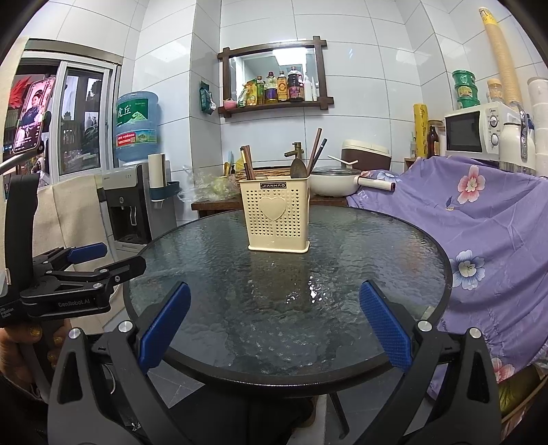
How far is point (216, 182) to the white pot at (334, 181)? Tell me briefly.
It comes to 62.9 centimeters.

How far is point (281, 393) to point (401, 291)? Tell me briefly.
It comes to 23.6 centimeters.

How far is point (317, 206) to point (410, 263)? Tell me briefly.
It comes to 53.0 centimeters.

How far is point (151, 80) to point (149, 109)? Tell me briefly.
It comes to 31.8 centimeters.

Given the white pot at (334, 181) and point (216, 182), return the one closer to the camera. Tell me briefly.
The white pot at (334, 181) sits closer.

